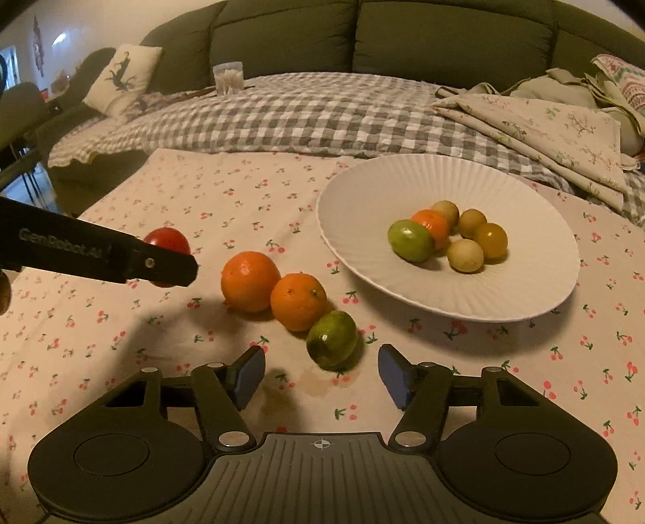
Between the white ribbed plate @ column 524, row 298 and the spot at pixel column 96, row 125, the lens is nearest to the white ribbed plate @ column 524, row 298.
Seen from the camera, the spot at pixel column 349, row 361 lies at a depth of 174 millimeters.
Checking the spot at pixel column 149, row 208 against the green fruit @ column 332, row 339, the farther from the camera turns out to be the spot at pixel column 149, row 208.
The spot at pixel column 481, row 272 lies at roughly 206 millimeters from the camera.
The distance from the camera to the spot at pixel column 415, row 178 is 276 millimeters.
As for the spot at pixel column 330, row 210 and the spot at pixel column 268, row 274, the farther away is the spot at pixel column 330, row 210.
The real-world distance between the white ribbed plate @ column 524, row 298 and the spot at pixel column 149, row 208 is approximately 416 millimeters.
